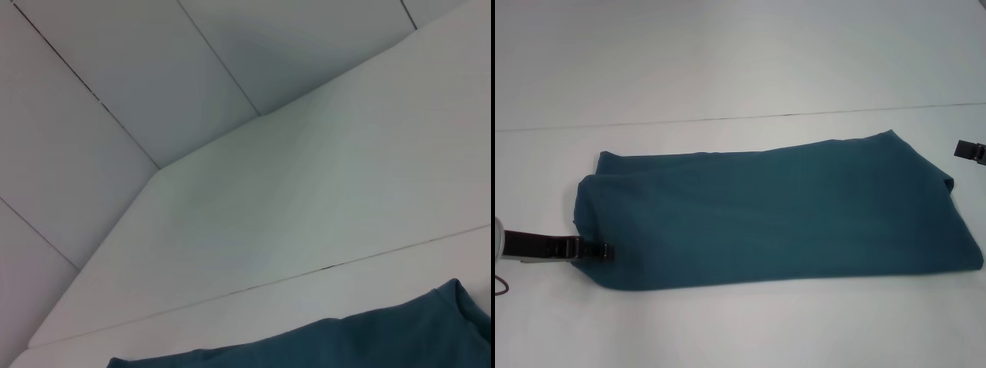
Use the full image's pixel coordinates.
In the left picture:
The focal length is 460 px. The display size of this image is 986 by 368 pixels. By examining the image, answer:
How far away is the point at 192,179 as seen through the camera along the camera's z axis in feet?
3.571

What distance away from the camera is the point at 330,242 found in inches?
21.61

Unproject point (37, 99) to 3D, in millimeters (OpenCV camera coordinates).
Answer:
(-514, -208, 1134)

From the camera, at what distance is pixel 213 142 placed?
121.4 cm

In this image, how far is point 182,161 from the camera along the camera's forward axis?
4.133ft

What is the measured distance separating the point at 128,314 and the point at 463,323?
0.550 meters

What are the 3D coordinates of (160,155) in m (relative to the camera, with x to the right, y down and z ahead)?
(-0.253, -0.085, 1.324)

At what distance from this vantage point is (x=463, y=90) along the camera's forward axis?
634 millimetres

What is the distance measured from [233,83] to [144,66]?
0.766 ft

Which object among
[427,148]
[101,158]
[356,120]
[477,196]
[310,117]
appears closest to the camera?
[477,196]

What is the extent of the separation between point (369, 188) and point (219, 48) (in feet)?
1.993

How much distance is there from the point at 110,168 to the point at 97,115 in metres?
0.148

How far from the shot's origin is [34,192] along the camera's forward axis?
3.518 ft

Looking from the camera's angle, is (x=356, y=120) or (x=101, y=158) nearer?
(x=356, y=120)

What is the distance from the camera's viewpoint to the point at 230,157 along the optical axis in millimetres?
1033

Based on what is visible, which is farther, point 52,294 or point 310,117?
point 52,294

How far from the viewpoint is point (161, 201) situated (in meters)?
1.099

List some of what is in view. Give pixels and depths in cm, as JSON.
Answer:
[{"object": "blue shirt", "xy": [345, 344], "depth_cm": 39.5}, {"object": "table", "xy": [306, 192], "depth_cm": 68.4}]
